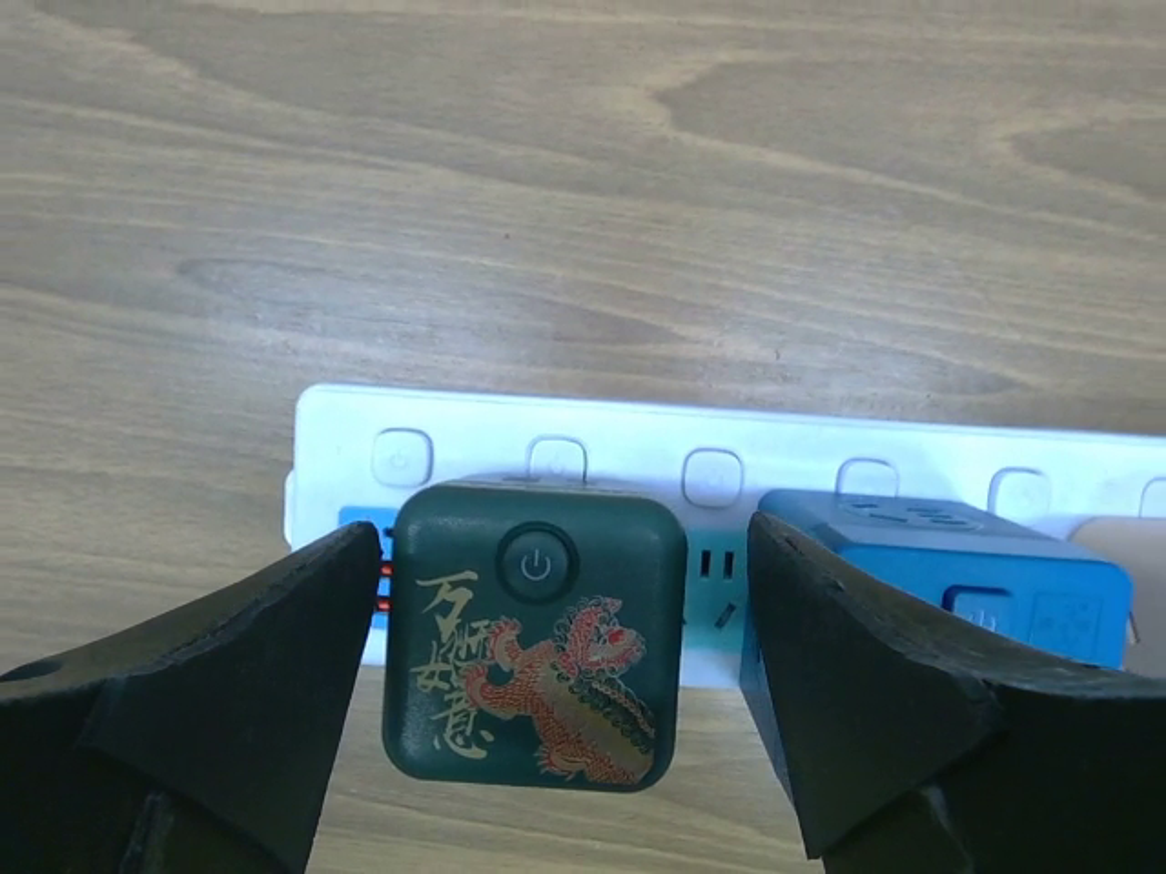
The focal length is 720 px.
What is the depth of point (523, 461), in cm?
19.2
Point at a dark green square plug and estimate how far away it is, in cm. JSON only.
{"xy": [532, 630], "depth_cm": 13.8}
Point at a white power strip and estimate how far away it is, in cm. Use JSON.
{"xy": [822, 447], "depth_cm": 19.3}
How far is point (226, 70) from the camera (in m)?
0.22
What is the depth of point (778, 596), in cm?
12.5
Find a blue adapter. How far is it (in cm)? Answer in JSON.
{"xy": [939, 567], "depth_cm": 13.6}
